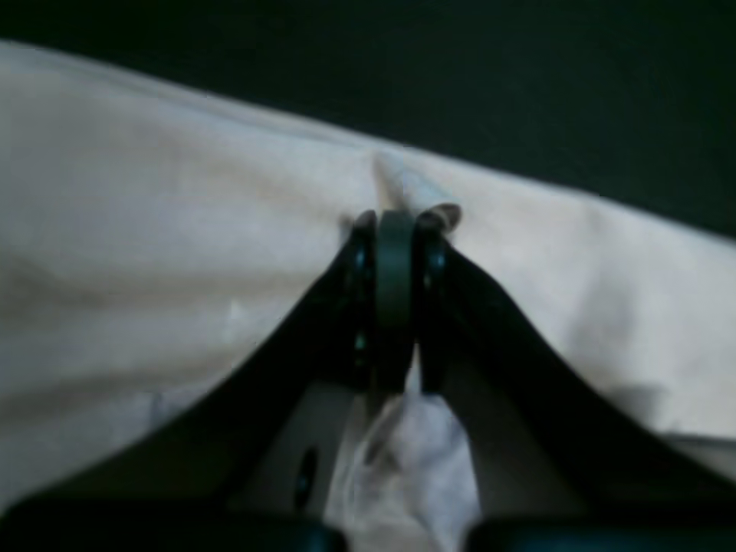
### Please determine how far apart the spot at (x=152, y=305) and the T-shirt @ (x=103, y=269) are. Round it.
2 cm

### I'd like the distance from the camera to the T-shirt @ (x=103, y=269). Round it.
17 cm

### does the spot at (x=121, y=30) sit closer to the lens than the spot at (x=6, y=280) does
yes

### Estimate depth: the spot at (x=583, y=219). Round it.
13 cm

